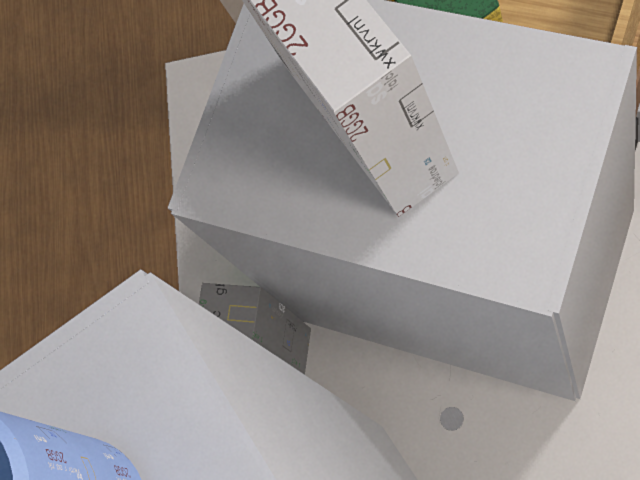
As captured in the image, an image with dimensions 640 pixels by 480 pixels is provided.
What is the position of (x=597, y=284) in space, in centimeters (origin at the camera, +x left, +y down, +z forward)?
(-25.0, 4.0, 103.1)

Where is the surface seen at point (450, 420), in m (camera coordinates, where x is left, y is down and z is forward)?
(-0.137, 0.189, 1.198)

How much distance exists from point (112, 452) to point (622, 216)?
2.190ft

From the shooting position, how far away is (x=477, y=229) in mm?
840

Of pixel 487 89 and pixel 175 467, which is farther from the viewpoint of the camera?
pixel 487 89

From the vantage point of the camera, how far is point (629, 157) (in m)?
1.014

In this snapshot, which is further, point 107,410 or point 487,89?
point 487,89

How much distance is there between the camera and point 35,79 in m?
2.487

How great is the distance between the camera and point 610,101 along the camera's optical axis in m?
0.842

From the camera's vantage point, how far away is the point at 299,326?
4.011 feet

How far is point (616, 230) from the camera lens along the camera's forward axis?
1.076 meters

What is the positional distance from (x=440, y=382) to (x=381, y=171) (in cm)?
49.0

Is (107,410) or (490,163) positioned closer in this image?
(107,410)

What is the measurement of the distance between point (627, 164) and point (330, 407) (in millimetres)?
342

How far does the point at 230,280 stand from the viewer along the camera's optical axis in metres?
1.308

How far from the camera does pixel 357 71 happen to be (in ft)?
2.204

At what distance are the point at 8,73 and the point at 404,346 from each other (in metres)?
1.595
